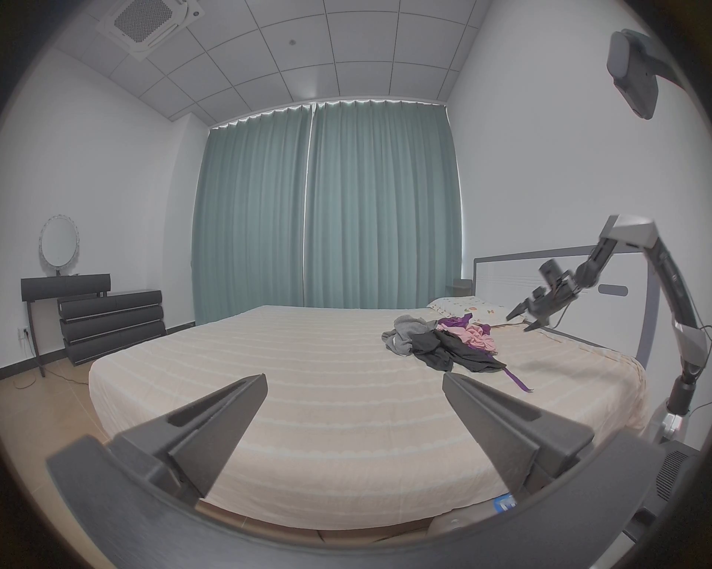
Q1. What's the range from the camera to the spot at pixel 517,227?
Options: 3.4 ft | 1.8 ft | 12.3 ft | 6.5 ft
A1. 3.4 ft

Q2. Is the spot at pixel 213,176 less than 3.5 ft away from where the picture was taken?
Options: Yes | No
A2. No

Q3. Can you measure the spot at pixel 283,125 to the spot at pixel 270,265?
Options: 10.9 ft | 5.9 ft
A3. 5.9 ft

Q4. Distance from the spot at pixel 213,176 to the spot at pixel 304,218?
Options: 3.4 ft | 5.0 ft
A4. 5.0 ft

